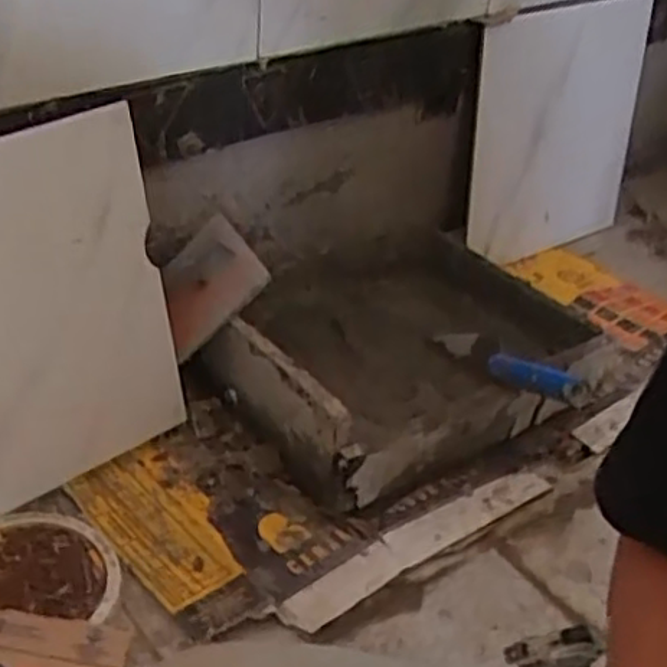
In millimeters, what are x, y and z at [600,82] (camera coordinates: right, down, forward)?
(428, -402, 1465)

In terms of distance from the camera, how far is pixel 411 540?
93.9 cm

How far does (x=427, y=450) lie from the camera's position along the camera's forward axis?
98.7cm

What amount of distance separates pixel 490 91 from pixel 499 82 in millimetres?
19

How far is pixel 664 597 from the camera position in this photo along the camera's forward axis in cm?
40.6

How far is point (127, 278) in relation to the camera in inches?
36.76

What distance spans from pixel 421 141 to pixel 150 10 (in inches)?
17.89

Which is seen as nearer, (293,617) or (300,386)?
(293,617)

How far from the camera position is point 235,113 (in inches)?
42.27

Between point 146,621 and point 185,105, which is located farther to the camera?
point 185,105

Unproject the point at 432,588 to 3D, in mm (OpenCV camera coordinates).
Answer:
(108, 278, 908)

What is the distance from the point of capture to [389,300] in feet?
4.485

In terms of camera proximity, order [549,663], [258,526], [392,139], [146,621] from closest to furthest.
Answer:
[549,663] → [146,621] → [258,526] → [392,139]

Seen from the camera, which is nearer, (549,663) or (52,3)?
(549,663)

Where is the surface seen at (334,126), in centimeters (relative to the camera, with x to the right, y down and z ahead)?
(-0.1, -28.6, 121.3)

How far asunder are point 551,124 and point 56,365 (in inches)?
35.49

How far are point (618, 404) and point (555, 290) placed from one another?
0.311 meters

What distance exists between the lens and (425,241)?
1.467 metres

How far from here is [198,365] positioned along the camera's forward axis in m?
1.047

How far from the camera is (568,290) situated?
1.440m

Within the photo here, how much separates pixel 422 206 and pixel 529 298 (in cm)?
24.6

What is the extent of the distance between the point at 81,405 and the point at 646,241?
1066 mm

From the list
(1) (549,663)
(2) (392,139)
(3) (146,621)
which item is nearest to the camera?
(1) (549,663)
